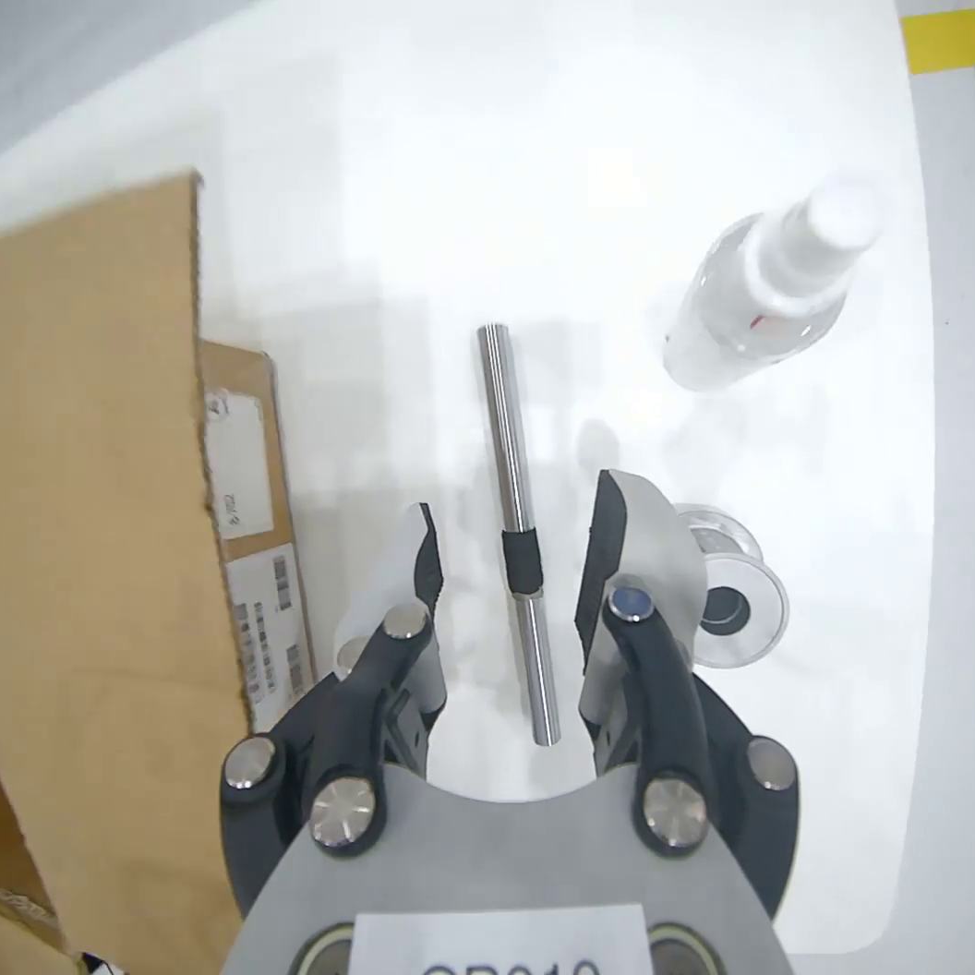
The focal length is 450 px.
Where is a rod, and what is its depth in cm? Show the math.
Position in the image: (502, 415)
Opposite edges: (493, 323), (546, 745)
Span in pixels = √((546 - 493)² + (745 - 323)²) = 425 px
Real span ≈ 22.3 cm
Depth = focal length · real span / span in pixels = 450 · 22.3 / 425 = 23.6 cm
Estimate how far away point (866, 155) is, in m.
0.186
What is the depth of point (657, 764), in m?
0.062
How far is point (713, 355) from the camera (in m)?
0.145
